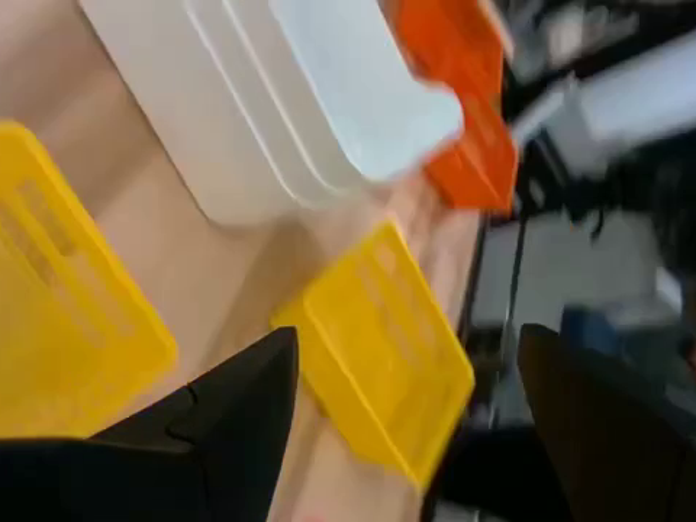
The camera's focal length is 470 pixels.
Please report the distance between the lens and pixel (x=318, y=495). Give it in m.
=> It's roughly 0.316 meters from the lens.
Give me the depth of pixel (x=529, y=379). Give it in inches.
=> I'd say 3.9 inches.
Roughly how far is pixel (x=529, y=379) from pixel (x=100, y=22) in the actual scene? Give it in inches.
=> About 11.2 inches.
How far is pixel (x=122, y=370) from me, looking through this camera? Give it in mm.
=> Maybe 237 millimeters.
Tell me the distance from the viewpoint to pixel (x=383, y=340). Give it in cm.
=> Depth: 39.9 centimeters.
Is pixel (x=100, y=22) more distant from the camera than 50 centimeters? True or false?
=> False
